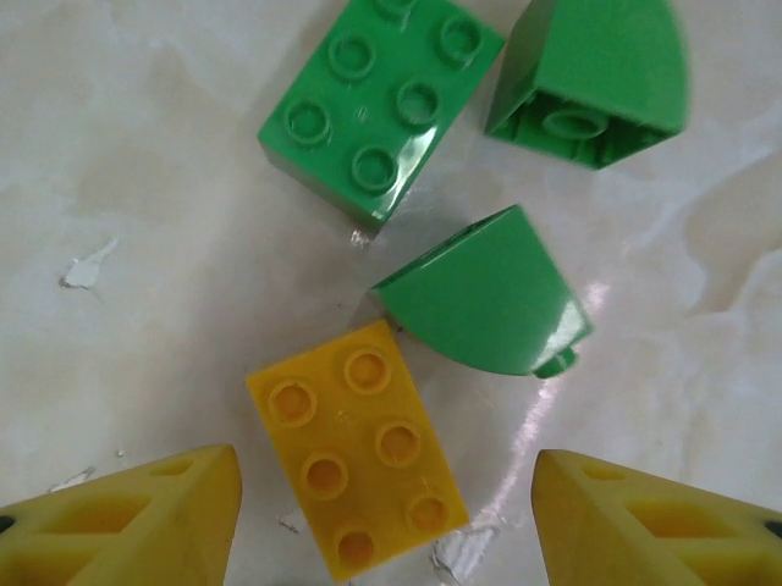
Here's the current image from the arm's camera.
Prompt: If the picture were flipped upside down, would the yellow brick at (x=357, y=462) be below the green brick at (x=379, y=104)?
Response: no

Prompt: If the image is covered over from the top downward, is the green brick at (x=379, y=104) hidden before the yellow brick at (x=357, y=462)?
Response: yes

